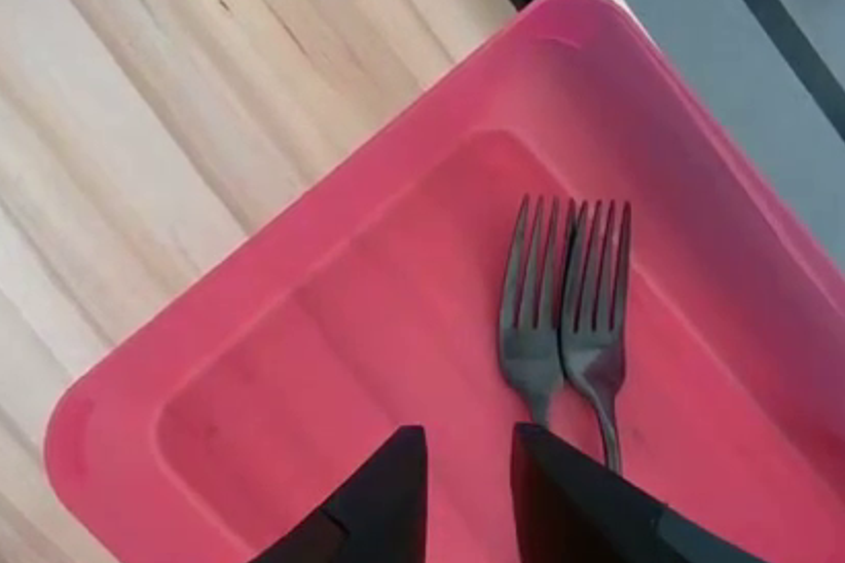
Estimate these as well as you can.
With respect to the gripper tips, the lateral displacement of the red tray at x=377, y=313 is 2.3 cm to the left.
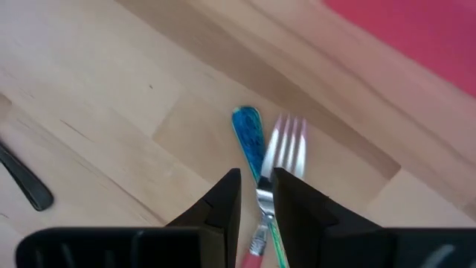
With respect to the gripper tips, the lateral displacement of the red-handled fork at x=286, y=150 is 2.3 cm to the right.
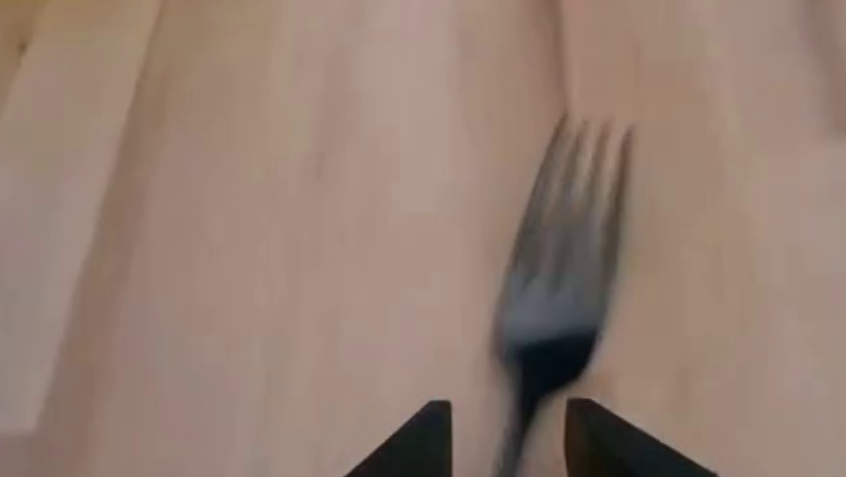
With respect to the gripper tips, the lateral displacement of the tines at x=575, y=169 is 2.2 cm to the right.
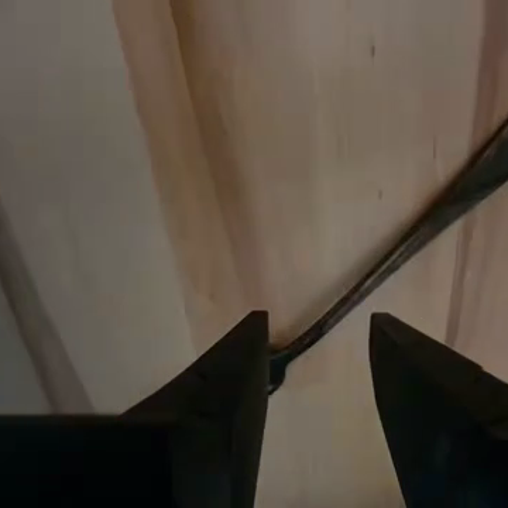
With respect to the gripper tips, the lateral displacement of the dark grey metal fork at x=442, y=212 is 3.8 cm to the right.
